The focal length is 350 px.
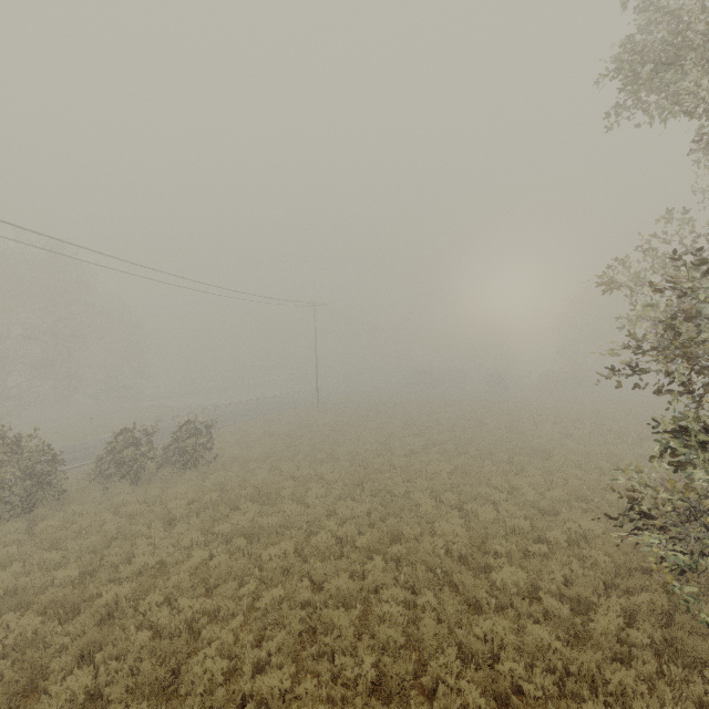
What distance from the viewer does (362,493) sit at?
14.2 metres

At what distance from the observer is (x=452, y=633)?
7.16 metres

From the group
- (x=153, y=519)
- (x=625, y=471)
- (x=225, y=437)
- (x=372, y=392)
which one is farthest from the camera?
(x=372, y=392)

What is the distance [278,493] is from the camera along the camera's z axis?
14688 mm

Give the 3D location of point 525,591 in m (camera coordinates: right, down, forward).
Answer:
(3.77, 5.21, 7.81)

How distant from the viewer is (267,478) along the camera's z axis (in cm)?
1526

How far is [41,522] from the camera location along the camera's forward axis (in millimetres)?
12500

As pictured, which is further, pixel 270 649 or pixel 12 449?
pixel 12 449

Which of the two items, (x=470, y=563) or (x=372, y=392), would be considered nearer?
(x=470, y=563)

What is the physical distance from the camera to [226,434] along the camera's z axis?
90.1ft

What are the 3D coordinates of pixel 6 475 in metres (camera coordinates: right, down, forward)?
(-12.22, 4.26, 12.44)

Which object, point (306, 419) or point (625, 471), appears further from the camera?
point (306, 419)

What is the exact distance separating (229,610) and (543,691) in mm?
6130

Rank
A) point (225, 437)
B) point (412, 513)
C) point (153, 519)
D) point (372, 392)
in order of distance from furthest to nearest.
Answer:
point (372, 392) > point (225, 437) > point (153, 519) > point (412, 513)

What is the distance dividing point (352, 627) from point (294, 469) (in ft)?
35.9

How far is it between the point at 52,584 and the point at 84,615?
298 cm

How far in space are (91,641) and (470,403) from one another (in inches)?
1336

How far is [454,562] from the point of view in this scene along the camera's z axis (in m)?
8.69

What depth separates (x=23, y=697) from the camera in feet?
20.4

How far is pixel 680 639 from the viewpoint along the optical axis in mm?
6129
